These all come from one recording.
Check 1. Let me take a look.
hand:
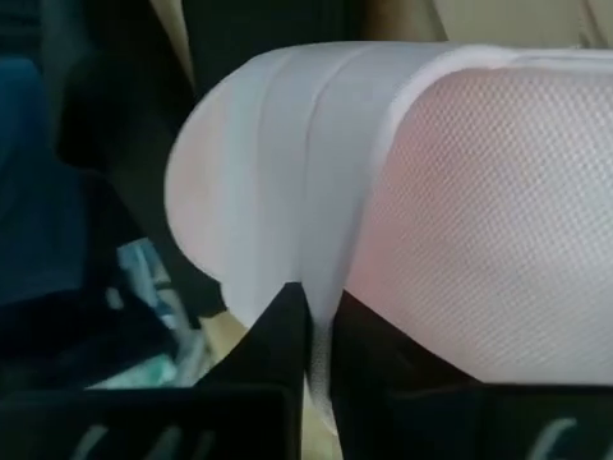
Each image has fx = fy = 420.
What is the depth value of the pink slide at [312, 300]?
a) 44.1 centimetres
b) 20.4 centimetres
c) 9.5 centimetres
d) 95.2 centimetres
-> c)
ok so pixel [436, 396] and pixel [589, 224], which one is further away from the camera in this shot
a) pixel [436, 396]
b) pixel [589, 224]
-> b)
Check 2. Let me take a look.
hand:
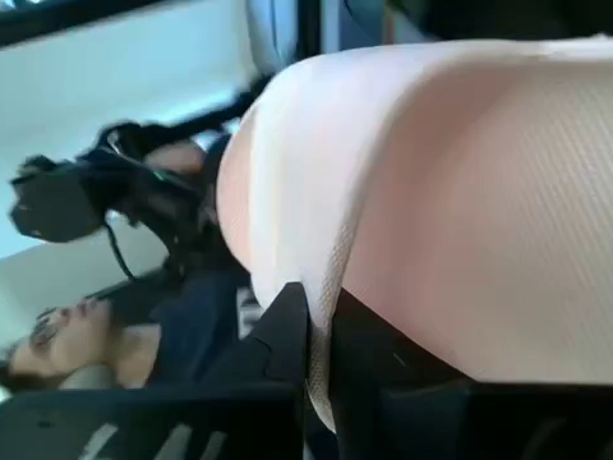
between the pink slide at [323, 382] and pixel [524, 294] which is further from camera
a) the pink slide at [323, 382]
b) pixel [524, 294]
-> b)
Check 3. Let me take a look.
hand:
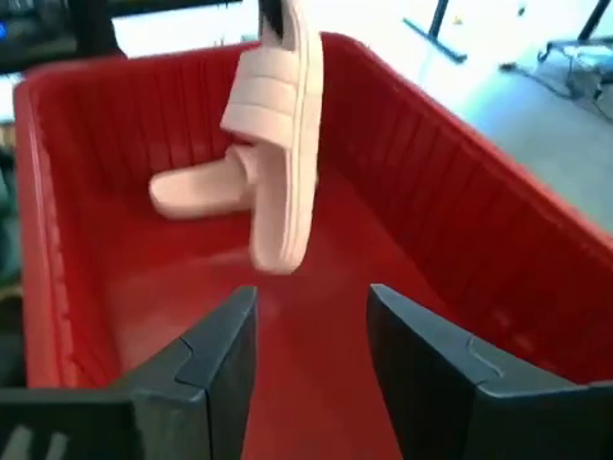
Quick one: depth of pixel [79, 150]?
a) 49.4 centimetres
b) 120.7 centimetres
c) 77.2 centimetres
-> a)
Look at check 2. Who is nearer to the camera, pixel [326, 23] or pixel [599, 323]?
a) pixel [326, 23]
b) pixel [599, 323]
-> b)
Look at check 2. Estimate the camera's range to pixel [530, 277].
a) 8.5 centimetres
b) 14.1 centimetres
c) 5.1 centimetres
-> b)
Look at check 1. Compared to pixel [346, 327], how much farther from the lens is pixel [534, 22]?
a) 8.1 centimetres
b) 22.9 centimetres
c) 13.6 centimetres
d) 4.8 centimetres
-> d)
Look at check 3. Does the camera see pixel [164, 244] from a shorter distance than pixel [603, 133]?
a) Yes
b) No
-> a)
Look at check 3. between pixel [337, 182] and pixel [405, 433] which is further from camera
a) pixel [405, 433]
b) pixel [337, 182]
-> b)
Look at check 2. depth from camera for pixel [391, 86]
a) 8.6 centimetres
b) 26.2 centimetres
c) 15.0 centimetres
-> a)
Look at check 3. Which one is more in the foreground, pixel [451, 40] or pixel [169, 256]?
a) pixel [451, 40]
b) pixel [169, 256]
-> b)
